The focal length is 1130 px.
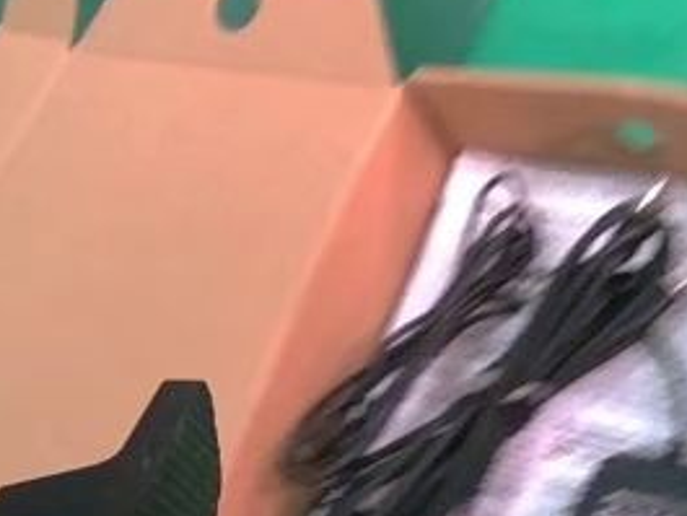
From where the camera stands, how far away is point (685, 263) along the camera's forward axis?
392 millimetres

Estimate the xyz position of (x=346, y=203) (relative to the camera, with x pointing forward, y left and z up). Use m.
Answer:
(0.432, -0.003, 0.020)

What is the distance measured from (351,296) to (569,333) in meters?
0.088

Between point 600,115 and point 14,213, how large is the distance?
0.287 metres

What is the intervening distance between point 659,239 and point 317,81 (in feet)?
0.585

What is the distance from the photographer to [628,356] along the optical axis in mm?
386

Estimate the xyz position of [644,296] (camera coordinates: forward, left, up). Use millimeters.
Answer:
(386, -106, -13)

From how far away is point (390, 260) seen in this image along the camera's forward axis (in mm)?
444

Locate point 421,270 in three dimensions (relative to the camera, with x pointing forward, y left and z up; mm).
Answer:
(446, -32, -5)

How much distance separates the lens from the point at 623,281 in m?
0.393

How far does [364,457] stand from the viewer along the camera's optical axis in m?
0.405

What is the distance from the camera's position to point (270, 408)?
1.365 feet

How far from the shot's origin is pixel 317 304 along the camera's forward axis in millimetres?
425

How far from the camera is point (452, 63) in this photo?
487mm

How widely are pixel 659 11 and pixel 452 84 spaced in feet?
0.312

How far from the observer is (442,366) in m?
0.417

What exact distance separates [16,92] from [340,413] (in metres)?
0.278
